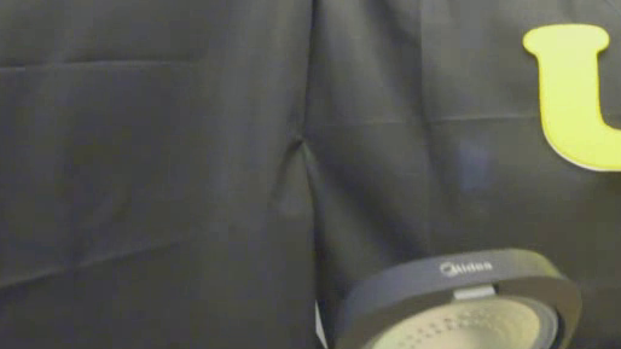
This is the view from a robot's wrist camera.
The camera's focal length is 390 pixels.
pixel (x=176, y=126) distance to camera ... 0.777 m
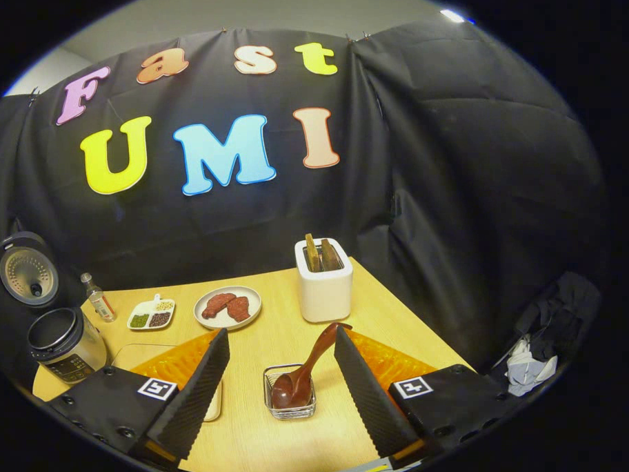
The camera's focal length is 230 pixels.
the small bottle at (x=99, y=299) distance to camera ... 0.407 m
